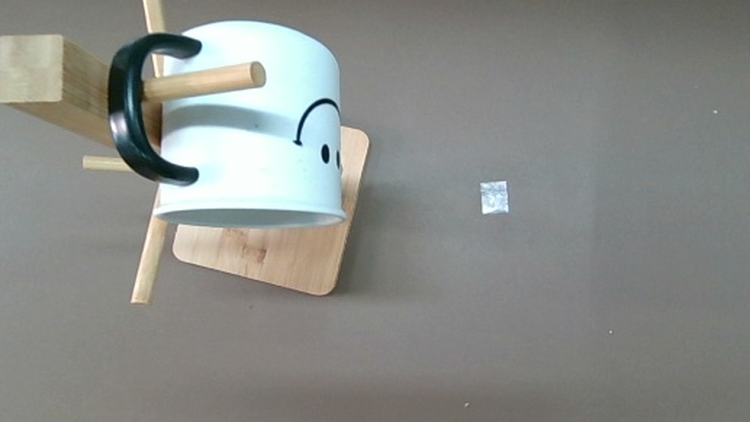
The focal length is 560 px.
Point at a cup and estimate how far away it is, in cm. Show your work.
Position in the image: (248, 158)
Edges: (112, 130), (338, 121)
Span in pixels = √((338 - 112)² + (130 - 121)²) = 226 px
Real span ≈ 10.3 cm
Distance from the camera = focal length · real span / span in pixels = 560 · 10.3 / 226 = 25.5 cm
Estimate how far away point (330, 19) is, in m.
0.544
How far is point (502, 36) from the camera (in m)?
0.530
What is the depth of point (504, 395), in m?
0.514
